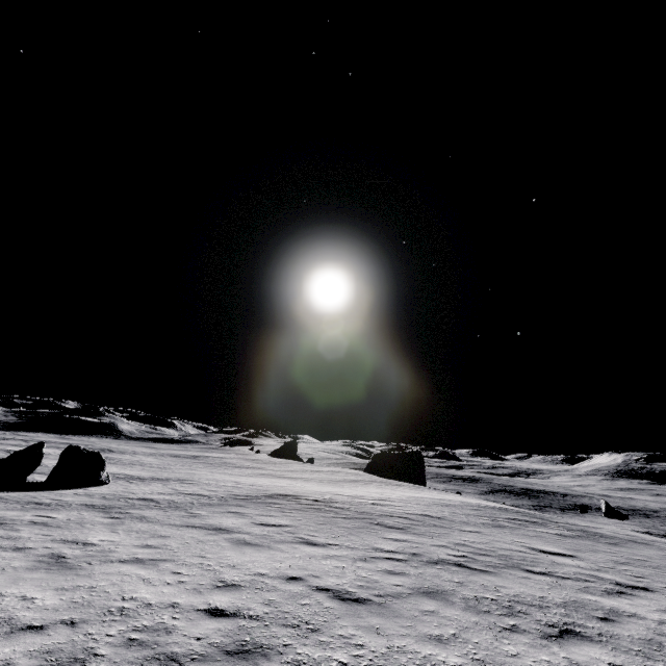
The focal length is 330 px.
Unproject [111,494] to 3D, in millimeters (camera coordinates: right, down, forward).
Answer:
(-10895, 7972, 16406)

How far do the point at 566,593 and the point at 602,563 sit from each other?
5433mm

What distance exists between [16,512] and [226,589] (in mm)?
9266

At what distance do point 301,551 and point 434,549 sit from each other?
160 inches

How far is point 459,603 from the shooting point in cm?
627

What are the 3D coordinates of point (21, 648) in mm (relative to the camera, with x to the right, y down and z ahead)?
(-3559, 3607, 3803)

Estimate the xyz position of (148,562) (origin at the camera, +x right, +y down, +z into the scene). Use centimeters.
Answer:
(-385, 478, 694)

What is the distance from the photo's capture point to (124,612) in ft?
15.8

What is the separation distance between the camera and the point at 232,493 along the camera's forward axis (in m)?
20.0

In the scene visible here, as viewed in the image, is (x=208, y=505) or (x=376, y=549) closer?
(x=376, y=549)

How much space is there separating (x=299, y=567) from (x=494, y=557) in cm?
623

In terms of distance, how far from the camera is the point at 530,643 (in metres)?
5.05

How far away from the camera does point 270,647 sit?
4.28 m

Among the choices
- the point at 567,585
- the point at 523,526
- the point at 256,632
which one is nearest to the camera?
the point at 256,632

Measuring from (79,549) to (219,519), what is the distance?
497 cm

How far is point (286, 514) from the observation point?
45.0ft

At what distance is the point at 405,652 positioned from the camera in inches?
176

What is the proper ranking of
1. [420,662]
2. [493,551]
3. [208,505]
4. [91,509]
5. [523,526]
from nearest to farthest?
1. [420,662]
2. [493,551]
3. [91,509]
4. [208,505]
5. [523,526]

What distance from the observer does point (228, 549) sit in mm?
8227

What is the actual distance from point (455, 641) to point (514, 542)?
9499 mm

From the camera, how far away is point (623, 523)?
69.5m

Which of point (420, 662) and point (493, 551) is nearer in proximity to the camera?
point (420, 662)
